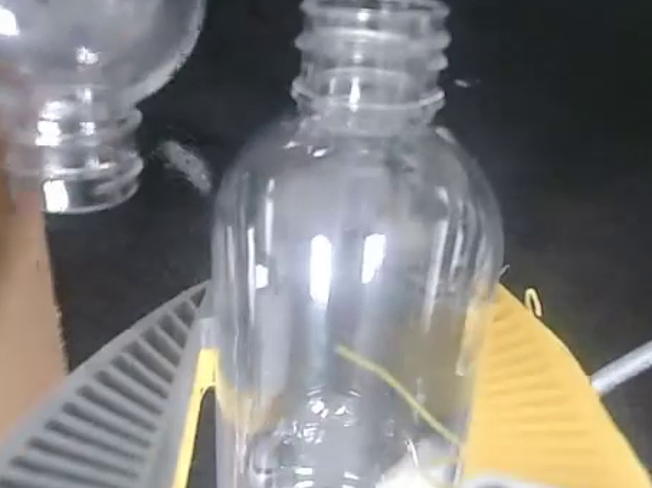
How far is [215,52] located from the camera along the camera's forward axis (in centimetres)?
12.7

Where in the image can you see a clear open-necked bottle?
(351, 244)

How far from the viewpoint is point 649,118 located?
5.36 inches

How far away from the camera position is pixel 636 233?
150mm

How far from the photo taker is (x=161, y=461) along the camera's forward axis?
92 mm

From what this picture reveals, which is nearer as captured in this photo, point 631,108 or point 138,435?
point 138,435

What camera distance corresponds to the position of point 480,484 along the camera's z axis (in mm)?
80

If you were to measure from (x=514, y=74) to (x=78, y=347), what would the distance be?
122 mm

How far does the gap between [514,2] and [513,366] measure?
68mm

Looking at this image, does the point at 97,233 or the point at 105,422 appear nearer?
the point at 105,422

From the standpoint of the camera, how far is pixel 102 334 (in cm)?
16.2

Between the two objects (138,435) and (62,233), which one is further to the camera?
(62,233)

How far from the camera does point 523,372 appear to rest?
10.5cm

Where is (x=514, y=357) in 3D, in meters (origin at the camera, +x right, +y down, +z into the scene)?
(0.030, 0.018, 0.108)

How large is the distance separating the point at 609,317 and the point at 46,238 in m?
0.133

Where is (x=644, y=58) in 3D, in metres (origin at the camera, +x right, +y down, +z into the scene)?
(0.062, -0.037, 0.130)

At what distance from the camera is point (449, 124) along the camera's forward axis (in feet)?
0.447

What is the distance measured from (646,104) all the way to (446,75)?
0.135 ft
